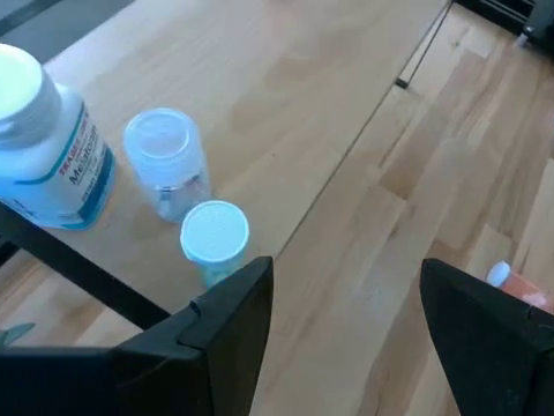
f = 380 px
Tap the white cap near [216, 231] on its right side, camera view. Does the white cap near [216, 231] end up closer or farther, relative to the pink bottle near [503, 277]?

farther

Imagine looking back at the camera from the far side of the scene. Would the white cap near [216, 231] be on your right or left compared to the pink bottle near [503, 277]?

right

